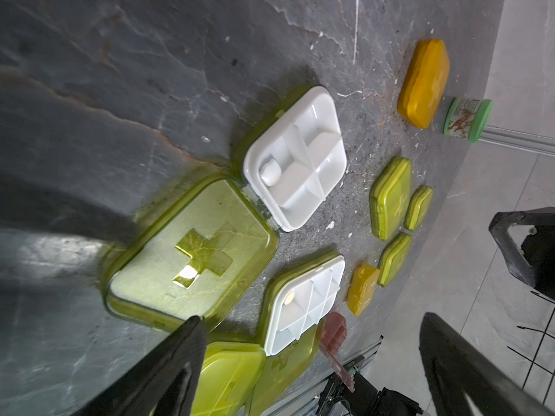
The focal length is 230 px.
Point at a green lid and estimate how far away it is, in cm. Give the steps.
Position in the image: (395, 254)
Edge pixels: (380, 285), (405, 233)
Apparent span = √((405 − 380)² + (285 − 233)²) = 58 px
Real span ≈ 9.9 cm
Distance = focal length × real span ÷ apparent span = 230 × 9.9 ÷ 58 = 39.3 cm
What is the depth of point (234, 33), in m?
0.096
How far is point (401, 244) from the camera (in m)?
0.404
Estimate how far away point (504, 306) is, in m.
0.643
